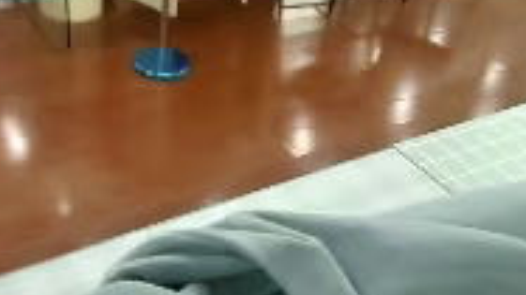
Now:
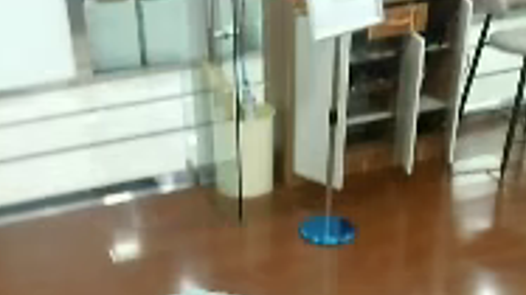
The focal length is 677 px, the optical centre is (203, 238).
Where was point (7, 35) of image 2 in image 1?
out of view
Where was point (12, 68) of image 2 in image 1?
out of view
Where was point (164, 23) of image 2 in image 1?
out of view
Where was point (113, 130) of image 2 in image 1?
out of view
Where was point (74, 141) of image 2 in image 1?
out of view
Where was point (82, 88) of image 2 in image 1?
out of view
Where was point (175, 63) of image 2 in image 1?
out of view
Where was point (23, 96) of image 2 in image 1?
out of view
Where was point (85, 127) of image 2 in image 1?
out of view
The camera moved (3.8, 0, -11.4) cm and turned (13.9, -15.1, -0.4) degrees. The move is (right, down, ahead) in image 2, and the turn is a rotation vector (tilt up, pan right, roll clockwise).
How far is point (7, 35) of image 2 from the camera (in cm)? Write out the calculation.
In image 1: out of view, so can't triangulate
Depth by eye ≈ 301.4 cm
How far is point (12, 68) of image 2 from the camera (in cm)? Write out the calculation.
In image 1: out of view, so can't triangulate
Depth by eye ≈ 308.3 cm
